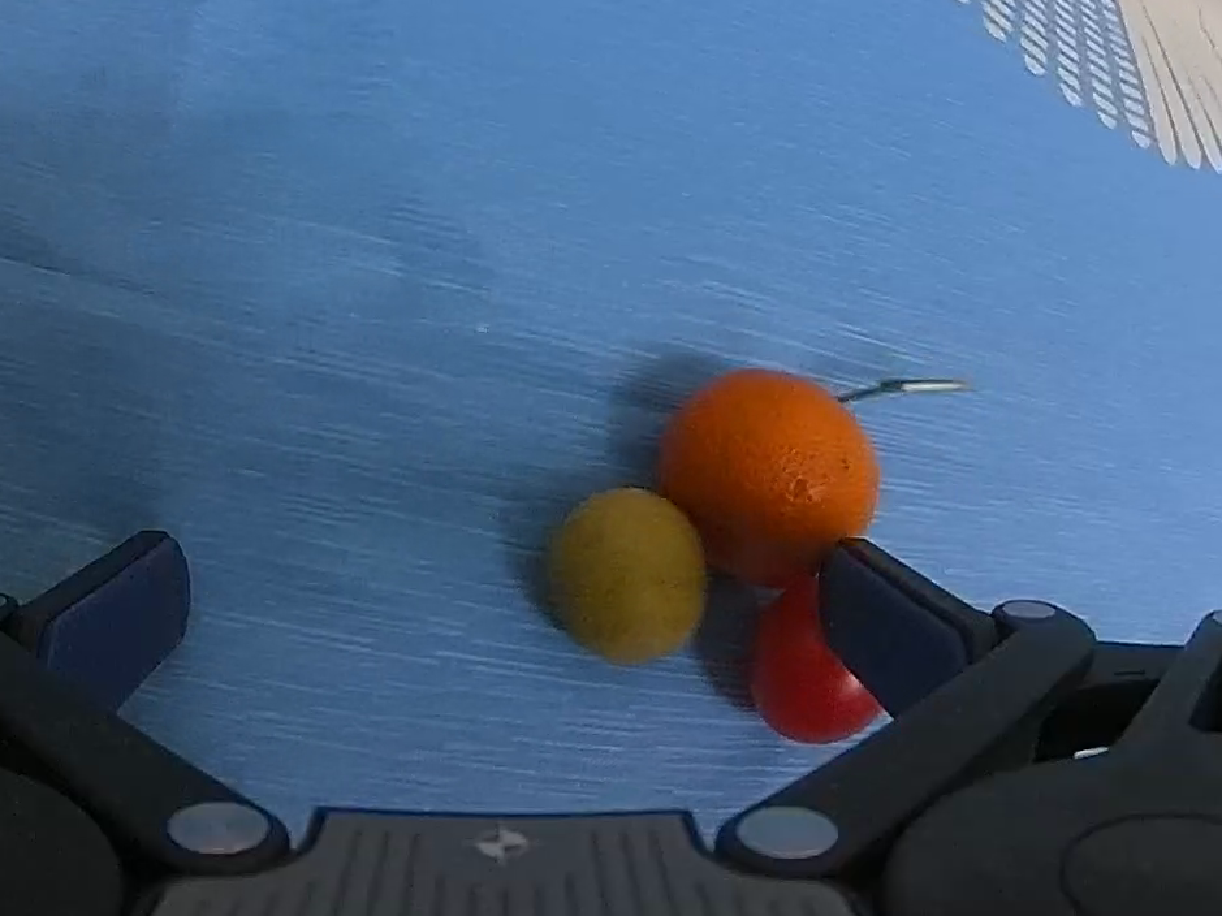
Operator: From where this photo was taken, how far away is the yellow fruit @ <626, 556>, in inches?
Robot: 5.9 in, roughly.
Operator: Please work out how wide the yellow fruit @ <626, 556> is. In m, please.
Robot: Around 0.026 m, I'd say.
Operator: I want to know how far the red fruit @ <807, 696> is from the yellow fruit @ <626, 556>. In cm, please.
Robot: Best guess: 4.0 cm.
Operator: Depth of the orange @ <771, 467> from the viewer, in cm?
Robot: Around 15.1 cm.
